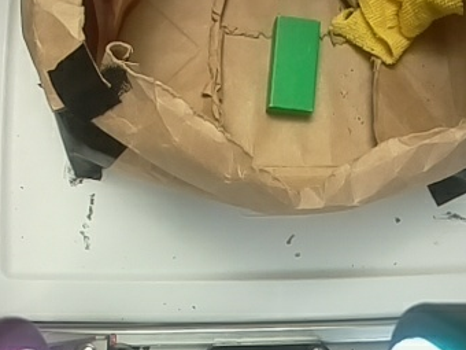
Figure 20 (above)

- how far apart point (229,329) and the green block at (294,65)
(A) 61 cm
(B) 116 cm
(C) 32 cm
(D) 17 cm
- D
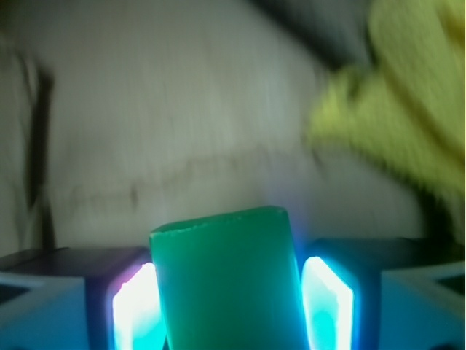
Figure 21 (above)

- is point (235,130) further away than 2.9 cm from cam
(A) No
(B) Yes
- B
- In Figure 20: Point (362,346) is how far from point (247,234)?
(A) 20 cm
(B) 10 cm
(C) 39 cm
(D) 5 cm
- B
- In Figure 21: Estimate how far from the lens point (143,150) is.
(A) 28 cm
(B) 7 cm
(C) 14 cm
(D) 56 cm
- B
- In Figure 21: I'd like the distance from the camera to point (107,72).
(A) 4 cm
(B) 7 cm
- B
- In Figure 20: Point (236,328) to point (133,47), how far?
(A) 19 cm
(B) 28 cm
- A
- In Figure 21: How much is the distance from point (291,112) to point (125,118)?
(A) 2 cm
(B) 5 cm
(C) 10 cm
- B
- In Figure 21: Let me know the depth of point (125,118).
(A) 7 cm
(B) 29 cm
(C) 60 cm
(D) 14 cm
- A
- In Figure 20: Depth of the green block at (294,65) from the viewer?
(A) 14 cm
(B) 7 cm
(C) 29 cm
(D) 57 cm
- C
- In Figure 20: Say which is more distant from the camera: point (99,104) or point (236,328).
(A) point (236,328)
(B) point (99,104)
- A
